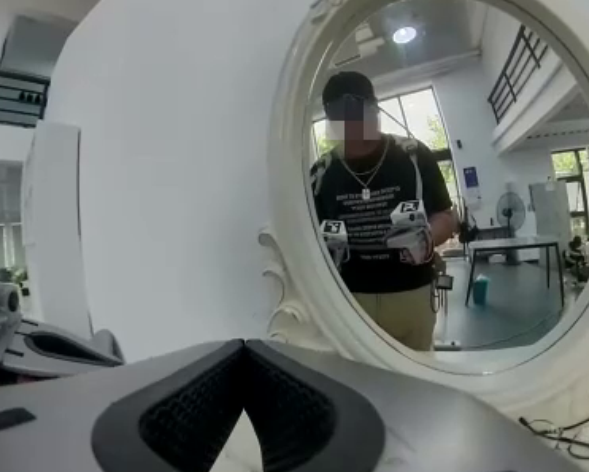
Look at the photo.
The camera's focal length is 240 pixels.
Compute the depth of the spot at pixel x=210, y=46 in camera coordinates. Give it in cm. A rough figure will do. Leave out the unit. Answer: 45
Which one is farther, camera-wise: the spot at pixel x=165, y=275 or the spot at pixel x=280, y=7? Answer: spot at pixel x=165, y=275
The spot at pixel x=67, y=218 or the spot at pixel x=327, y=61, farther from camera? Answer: spot at pixel x=67, y=218
